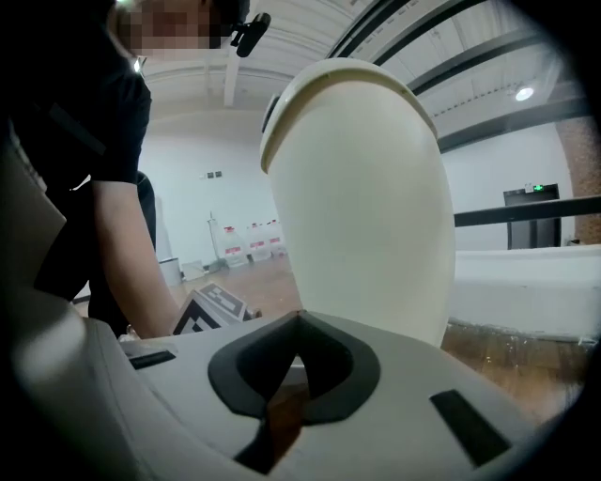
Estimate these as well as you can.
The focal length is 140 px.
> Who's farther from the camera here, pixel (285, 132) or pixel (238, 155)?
That would be pixel (238, 155).
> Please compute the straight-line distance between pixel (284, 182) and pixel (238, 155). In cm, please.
It's about 269.6 centimetres.
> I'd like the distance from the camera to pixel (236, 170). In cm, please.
Maybe 219.0 centimetres.
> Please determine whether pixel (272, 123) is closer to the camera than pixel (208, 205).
Yes.
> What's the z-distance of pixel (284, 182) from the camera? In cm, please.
I'd say 17.6 centimetres.
